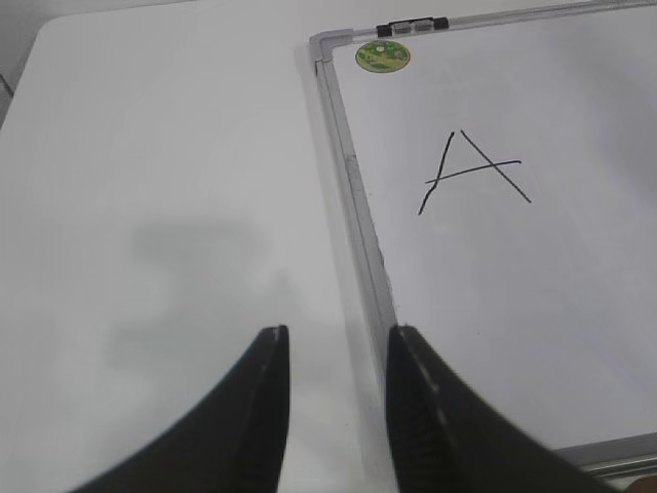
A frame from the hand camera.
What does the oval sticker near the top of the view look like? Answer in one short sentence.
It is mostly green with small yellow and reddish markings.
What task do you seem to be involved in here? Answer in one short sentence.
It seems to involve writing on or wiping a whiteboard.
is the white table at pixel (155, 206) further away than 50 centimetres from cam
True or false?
False.
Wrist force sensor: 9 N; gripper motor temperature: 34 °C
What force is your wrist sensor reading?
9 N
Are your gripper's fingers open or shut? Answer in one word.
Open
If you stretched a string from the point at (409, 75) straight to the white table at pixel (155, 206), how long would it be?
21.4 centimetres.
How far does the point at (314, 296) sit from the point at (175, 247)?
9.6 centimetres.
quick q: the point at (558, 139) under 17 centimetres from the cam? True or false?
False.
